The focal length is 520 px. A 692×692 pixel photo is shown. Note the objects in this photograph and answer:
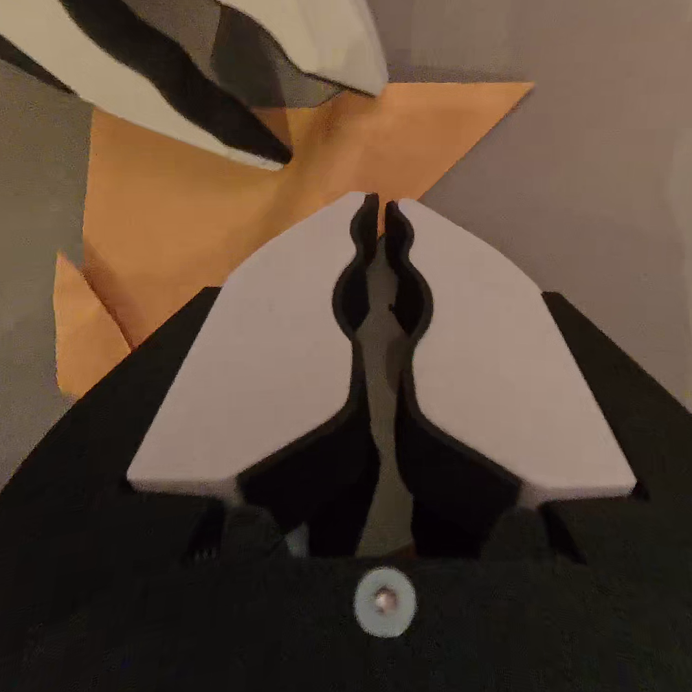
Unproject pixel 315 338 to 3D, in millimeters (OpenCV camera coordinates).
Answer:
(-4, -3, 86)

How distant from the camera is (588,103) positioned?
117mm

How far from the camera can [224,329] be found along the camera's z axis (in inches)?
3.46

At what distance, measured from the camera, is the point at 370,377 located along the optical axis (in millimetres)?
152

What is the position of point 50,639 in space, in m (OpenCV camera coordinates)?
(-0.026, 0.024, 0.055)

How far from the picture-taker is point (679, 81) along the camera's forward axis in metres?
0.108

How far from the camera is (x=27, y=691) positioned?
52mm

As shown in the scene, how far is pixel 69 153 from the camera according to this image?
19.4 centimetres

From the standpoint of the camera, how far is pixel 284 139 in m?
0.154

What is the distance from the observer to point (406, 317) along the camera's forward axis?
0.346 feet

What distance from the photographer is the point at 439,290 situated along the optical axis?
9.3 centimetres
